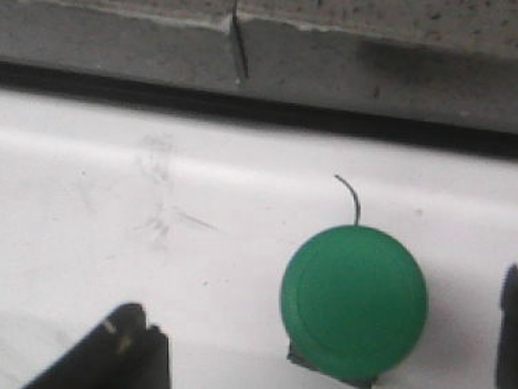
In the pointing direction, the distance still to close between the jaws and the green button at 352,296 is 0.060 meters.
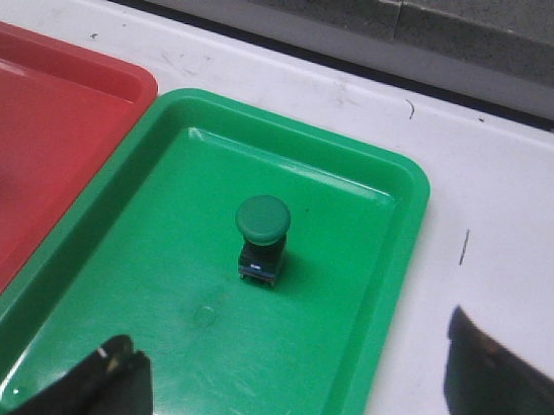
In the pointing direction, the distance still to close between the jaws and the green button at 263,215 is 0.223 meters.
